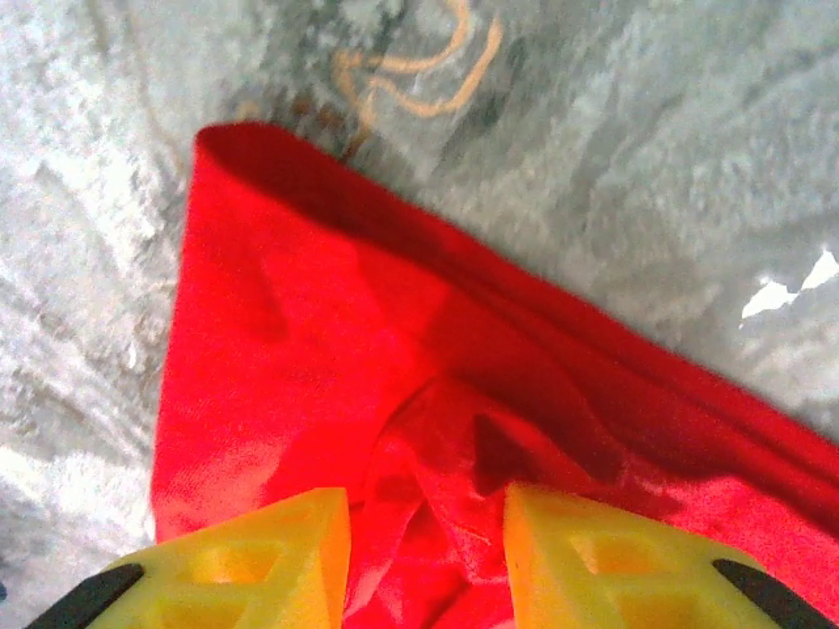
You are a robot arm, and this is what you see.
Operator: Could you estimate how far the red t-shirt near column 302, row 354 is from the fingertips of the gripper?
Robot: roughly 37 millimeters
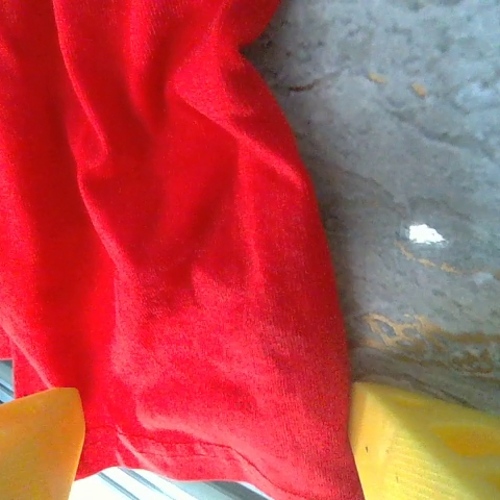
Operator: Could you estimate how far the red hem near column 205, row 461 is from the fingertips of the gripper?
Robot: roughly 37 millimeters
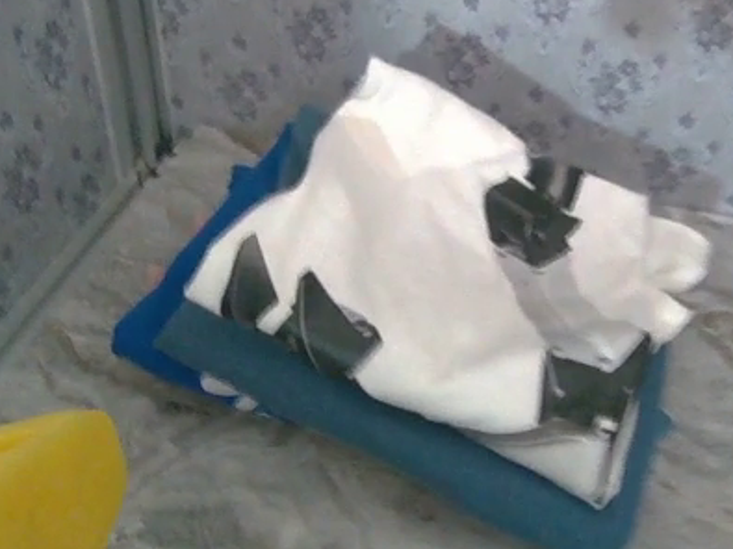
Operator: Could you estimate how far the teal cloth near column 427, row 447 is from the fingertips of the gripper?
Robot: roughly 251 millimeters
